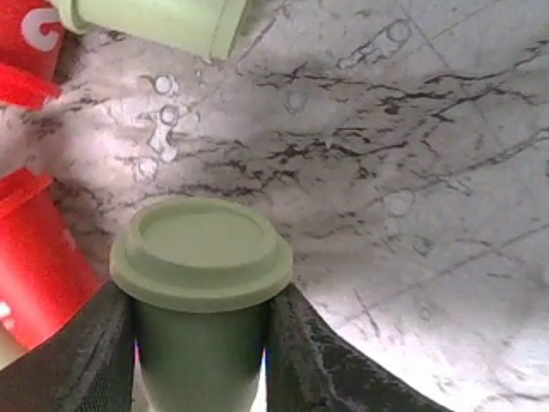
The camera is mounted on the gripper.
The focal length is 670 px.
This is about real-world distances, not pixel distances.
Distance (point (33, 23), point (339, 380)): 0.111 m
distance from camera to point (158, 376): 0.132 m
point (105, 190) distance to camera: 0.180 m
extra depth of point (346, 241) over point (100, 322): 0.061 m
